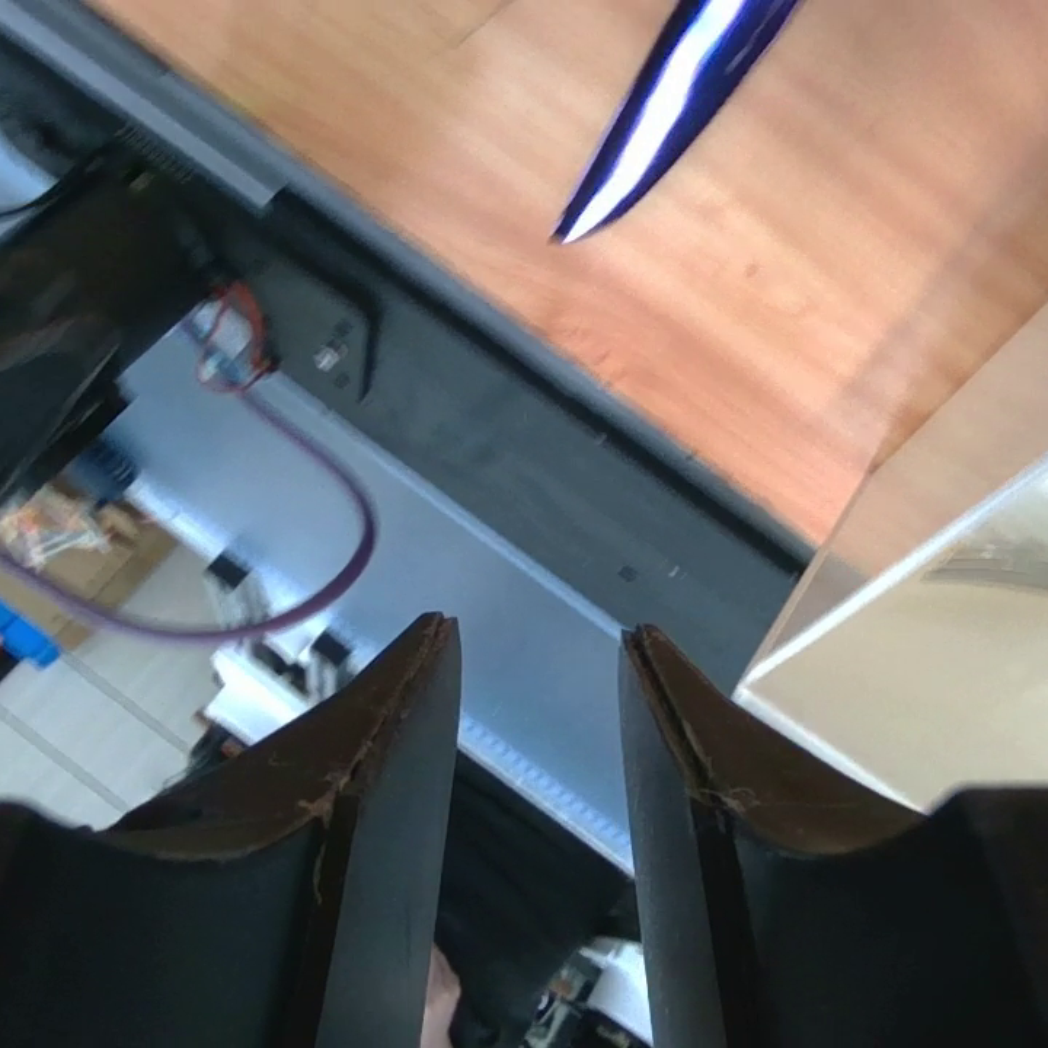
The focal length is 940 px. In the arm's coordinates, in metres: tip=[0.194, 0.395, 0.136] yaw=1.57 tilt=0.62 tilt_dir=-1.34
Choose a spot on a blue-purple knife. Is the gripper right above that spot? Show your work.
Blue-purple knife: at (693, 53)
Going straight down, the gripper lands at: (853, 209)
Gap right in the image ≈ -0.040 m
Gap up in the image ≈ 0.024 m
Image right, in the arm's axes = (cos(yaw), sin(yaw)) = (cos(1.57), sin(1.57)) = (0.001, 1.000)
Image up, in the arm's axes = (-sin(yaw), cos(yaw)) = (-1.000, 0.001)
Move = gap right · image right + gap up · image up = -0.040 · (0.001, 1.000) + 0.024 · (-1.000, 0.001) = (-0.024, -0.040) m
Target = tip + move = (0.194, 0.395) + (-0.024, -0.040) = (0.170, 0.355) m
Length of the move = √((-0.024)² + (-0.040)²) = 0.047 m
Lined up (within 0.02 m)? 0.047 ≥ 0.02, so no
